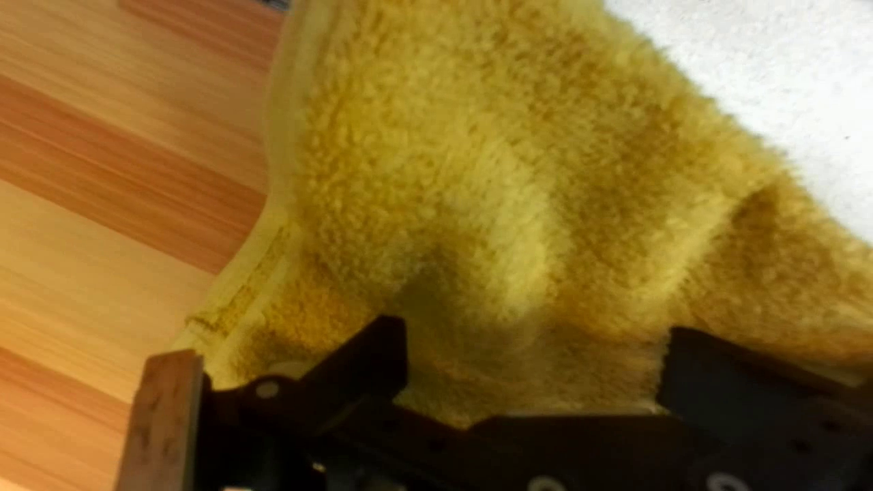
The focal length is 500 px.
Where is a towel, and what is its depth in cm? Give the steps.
Location: (490, 170)
Opposite edges: (261, 213), (827, 213)
Apparent span = 827 − 261 = 566 px
True span ≈ 13.7 cm
Depth = focal length × true span / apparent span = 500 × 13.7 / 566 = 12.1 cm
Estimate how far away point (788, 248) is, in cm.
11.4
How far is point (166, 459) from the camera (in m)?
0.082
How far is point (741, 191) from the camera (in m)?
0.114
